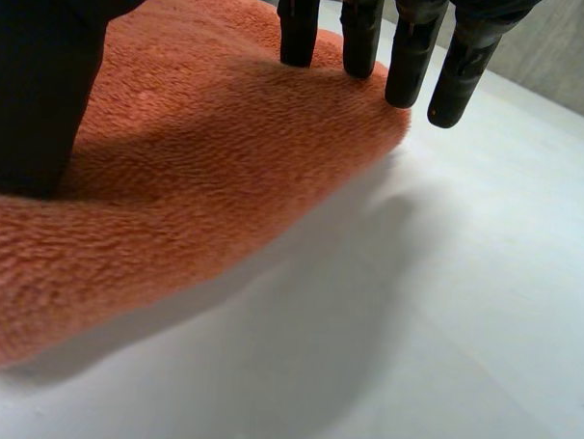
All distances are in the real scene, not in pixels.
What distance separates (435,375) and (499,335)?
0.128 feet

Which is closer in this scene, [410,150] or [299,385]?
[299,385]

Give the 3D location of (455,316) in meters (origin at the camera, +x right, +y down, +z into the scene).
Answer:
(0.060, 0.036, 0.141)

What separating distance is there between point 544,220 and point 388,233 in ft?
0.388

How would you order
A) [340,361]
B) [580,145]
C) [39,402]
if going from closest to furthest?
[39,402]
[340,361]
[580,145]

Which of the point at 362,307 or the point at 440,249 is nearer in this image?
the point at 362,307

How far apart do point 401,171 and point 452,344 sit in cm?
11.2

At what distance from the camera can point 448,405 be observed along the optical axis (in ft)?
0.368

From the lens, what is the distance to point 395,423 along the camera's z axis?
0.103 meters

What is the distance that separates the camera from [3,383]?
0.307ft

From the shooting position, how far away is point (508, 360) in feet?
0.434

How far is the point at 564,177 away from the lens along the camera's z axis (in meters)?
0.290

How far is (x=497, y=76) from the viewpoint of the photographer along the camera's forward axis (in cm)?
56.3

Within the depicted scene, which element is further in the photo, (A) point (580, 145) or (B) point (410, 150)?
(A) point (580, 145)

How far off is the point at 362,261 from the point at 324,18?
1.535 feet

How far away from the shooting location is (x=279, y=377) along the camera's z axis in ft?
0.341

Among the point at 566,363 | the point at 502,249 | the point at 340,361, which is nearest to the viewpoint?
the point at 340,361

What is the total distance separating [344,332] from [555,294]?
0.111 meters

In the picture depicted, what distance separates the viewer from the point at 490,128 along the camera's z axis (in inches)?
13.00

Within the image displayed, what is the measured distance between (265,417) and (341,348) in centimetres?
3.2

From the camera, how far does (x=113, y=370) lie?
0.099m

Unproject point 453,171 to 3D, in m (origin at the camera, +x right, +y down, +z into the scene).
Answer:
(0.101, -0.030, 0.238)

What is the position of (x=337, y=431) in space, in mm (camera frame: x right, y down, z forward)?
(12, 54, 97)
